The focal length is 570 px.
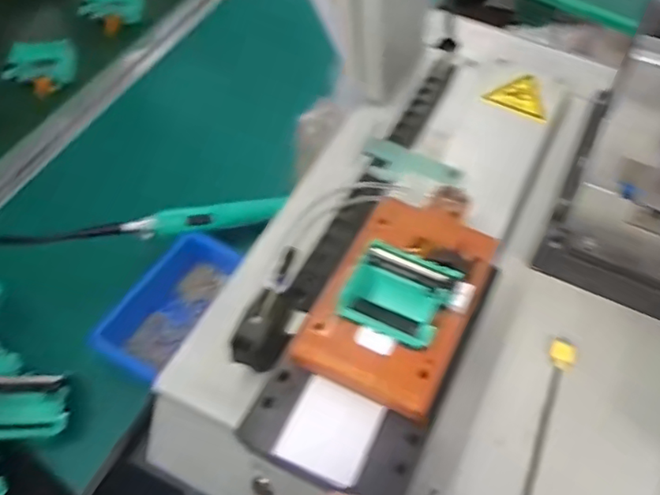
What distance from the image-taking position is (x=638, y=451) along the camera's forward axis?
0.421m

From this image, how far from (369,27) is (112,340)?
39.9cm

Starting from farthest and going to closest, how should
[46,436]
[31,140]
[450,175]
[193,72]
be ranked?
1. [193,72]
2. [31,140]
3. [46,436]
4. [450,175]

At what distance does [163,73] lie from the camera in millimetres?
858

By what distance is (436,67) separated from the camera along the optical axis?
0.639m

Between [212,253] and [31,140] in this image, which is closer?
[212,253]

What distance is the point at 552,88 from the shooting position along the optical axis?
620mm

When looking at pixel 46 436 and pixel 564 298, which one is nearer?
pixel 564 298

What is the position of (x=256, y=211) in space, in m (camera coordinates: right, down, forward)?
(-0.083, -0.042, 0.683)

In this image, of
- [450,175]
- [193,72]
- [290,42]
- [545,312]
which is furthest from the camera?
[290,42]

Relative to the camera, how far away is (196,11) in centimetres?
94.6

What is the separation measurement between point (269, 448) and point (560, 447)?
0.732ft

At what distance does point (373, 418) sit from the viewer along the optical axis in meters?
0.384

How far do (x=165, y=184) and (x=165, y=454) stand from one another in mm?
537

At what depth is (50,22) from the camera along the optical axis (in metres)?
1.180

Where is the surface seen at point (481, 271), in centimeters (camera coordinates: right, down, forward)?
(11.4, 1.8, 42.1)

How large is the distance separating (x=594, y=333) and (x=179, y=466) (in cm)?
37.3

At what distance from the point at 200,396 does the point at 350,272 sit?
17.9cm

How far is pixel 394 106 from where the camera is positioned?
2.023 ft

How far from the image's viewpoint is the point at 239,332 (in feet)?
1.468

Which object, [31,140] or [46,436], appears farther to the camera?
[31,140]

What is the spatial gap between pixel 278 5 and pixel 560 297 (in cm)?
68.7

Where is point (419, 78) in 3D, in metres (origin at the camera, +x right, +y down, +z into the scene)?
(0.102, -0.192, 0.639)
